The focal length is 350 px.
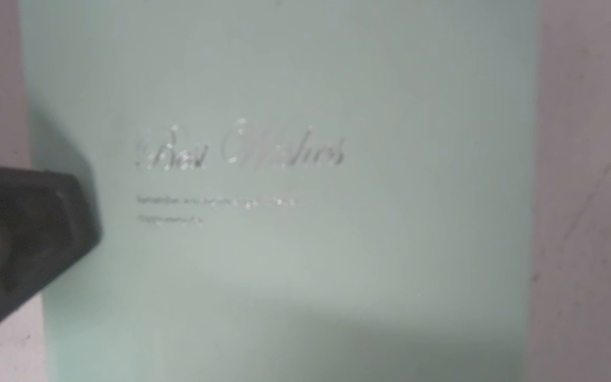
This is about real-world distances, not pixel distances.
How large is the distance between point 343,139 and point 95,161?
56mm

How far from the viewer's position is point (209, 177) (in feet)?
0.23

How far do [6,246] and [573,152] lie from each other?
0.11 m

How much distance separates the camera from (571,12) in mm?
78

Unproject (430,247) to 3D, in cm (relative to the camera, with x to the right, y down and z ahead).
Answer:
(2.1, 0.9, 6.6)

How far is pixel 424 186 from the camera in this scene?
6.6 cm

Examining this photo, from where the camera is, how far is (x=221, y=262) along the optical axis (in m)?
0.07

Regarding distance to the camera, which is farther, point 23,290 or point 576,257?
point 576,257

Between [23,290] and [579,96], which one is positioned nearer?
[23,290]

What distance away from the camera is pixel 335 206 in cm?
6.7

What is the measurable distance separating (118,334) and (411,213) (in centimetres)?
6.7

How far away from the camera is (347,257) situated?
67 mm

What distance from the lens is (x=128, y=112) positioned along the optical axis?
0.07 metres

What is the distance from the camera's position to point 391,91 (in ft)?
0.22

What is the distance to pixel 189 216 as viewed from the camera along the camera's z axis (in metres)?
0.07

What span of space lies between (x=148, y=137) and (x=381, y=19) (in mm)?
51

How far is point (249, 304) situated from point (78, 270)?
4.3 centimetres

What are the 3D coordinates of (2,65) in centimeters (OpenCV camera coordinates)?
(-9.9, -3.8, 10.0)

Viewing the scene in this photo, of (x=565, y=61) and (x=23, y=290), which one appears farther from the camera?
(x=565, y=61)

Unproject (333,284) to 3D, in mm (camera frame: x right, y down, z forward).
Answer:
(5, 16, 68)
